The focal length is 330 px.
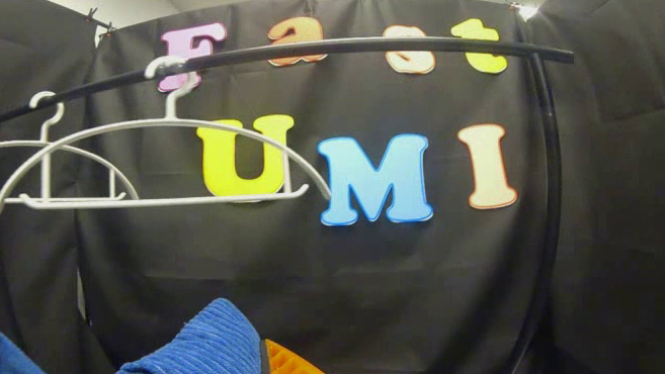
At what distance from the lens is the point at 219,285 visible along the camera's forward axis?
35.34 inches

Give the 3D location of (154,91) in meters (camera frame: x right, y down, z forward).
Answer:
(-0.609, -0.397, 0.975)

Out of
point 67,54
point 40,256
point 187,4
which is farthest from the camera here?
point 187,4

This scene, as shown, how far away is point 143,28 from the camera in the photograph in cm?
104.9

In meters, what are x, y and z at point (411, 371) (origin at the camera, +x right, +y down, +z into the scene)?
(0.309, 0.683, 0.907)

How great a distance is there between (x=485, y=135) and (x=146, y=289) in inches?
49.05

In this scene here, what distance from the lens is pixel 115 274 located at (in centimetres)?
85.5

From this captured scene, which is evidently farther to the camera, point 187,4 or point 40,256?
point 187,4

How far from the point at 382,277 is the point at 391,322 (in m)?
0.17

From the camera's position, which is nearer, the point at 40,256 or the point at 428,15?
the point at 40,256

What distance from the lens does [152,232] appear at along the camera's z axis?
2.927ft

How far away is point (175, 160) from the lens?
943mm

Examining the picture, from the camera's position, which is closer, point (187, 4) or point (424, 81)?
point (424, 81)

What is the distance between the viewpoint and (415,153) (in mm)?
1001

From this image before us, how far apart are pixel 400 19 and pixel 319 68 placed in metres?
0.41

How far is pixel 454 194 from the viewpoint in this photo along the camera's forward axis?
3.215ft

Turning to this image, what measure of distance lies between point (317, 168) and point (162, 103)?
23.25 inches

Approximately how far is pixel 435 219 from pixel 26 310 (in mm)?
1364

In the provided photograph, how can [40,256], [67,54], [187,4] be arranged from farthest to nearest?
[187,4]
[67,54]
[40,256]

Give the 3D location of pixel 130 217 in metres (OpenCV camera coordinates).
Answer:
(-0.644, 0.113, 0.891)

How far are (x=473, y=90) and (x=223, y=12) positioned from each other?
1009 millimetres

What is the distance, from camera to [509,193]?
96.6cm

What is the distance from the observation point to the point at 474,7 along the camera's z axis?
1077 mm
